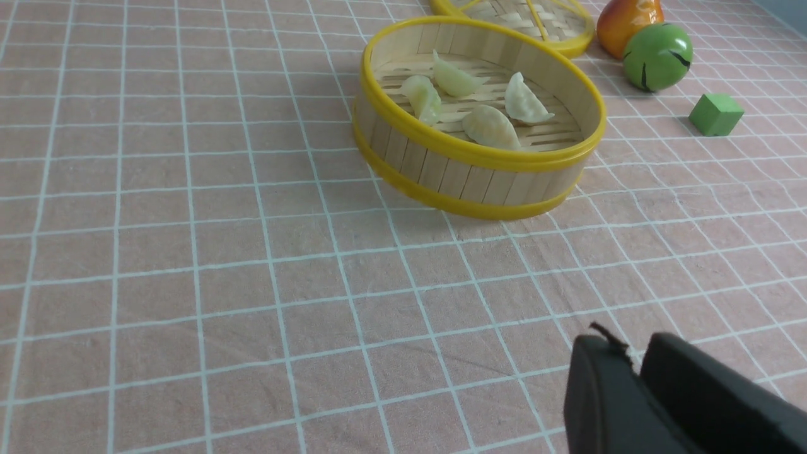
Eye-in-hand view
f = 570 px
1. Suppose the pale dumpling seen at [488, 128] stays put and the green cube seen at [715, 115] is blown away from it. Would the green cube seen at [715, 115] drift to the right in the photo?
yes
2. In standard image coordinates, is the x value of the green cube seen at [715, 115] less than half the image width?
no
